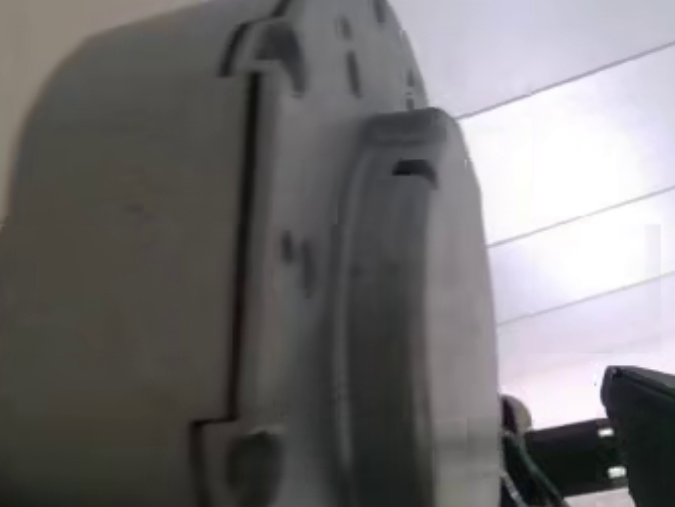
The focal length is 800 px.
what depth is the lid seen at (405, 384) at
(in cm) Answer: Its depth is about 7.5cm.
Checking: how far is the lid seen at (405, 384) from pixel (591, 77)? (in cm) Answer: About 86.2cm apart.
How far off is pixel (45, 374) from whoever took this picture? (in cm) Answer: 6.8cm or so.
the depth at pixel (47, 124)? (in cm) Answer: Estimated at 7.7cm.
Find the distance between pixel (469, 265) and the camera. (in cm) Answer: Pixel (469, 265) sits about 10.2cm away.
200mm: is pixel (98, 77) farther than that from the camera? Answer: No.
